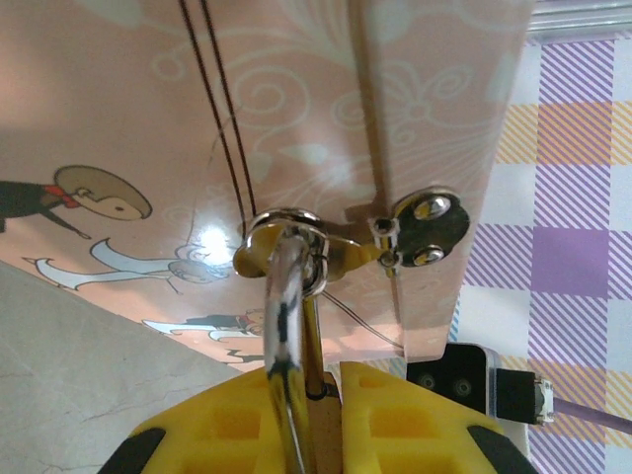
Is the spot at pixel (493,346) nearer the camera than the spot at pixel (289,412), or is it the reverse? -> the spot at pixel (289,412)
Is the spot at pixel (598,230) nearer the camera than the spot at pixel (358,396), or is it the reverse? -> the spot at pixel (358,396)
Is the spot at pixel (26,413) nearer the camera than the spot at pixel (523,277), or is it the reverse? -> the spot at pixel (26,413)
